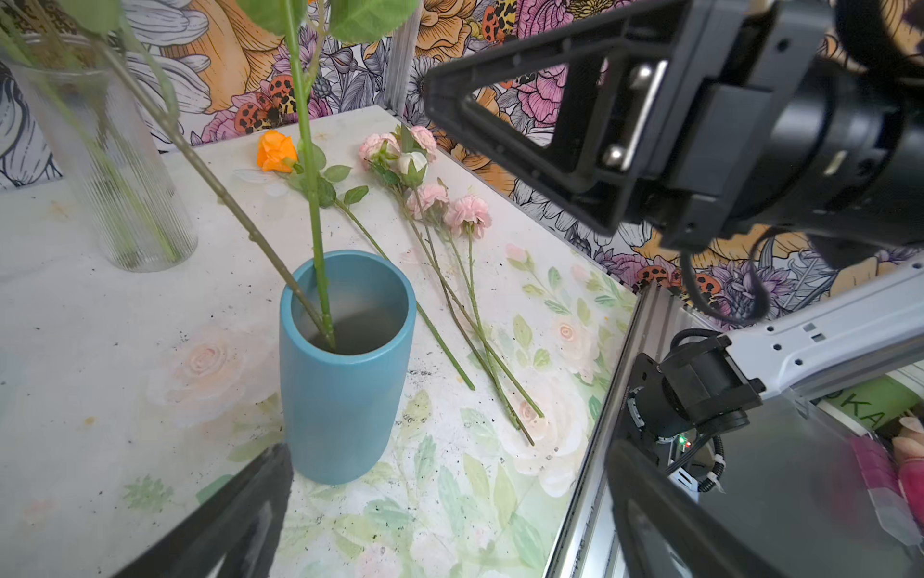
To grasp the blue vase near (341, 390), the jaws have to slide left.
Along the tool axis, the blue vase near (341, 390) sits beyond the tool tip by 0.07 m.
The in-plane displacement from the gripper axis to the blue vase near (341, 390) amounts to 0.06 m to the left and 0.04 m down.
